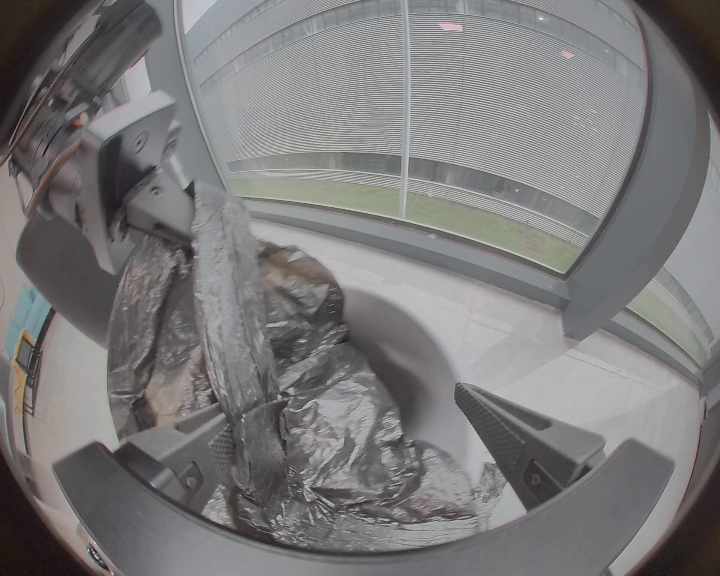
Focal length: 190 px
sensor-to-pixel (x=446, y=341) distance	36.3 cm.
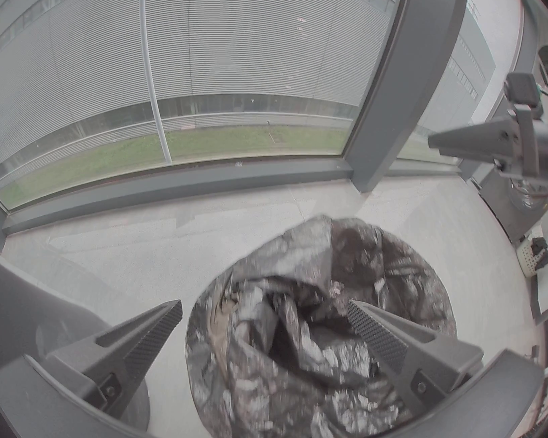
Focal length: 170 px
sensor-to-pixel (x=363, y=85) distance	43.1 cm.
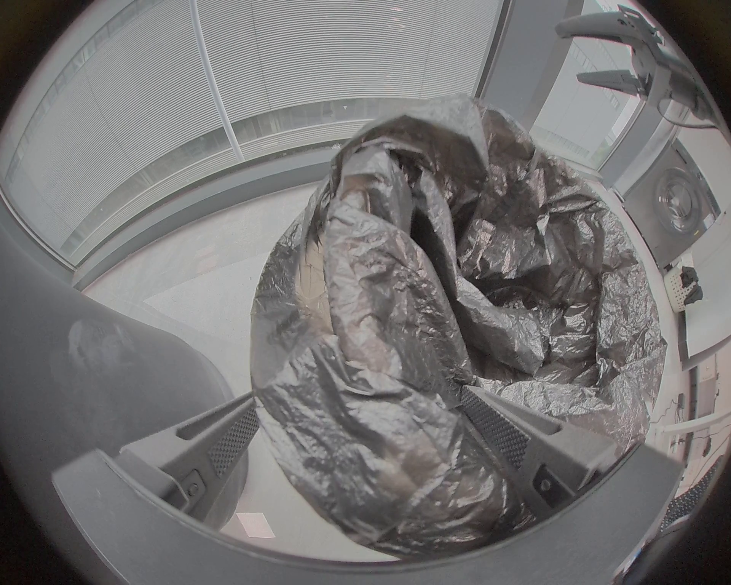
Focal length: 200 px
sensor-to-pixel (x=221, y=342) distance	26.6 cm.
